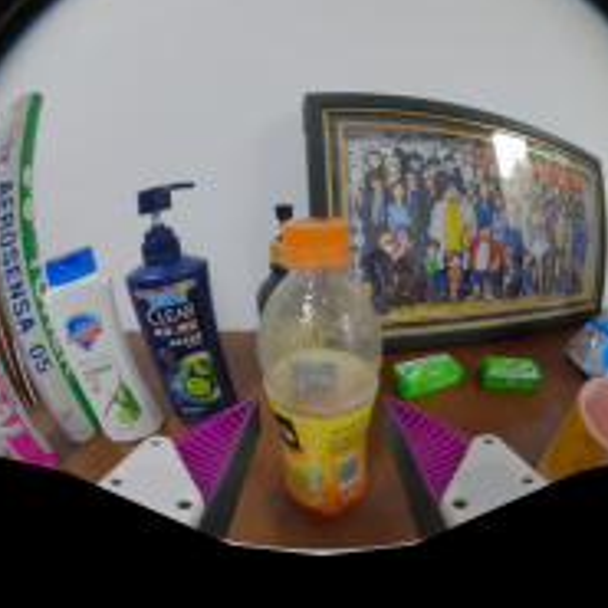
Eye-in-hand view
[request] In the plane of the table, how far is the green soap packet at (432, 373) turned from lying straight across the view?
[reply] Approx. 8°.
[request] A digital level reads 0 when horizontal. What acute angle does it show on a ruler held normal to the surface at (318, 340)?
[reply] Approx. 24°.
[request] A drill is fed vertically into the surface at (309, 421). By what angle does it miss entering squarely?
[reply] Approx. 90°.
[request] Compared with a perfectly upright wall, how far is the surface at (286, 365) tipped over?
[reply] Approx. 14°.
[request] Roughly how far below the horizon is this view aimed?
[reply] Approx. 23°.
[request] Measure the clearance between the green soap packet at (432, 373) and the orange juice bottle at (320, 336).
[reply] Approx. 13cm.
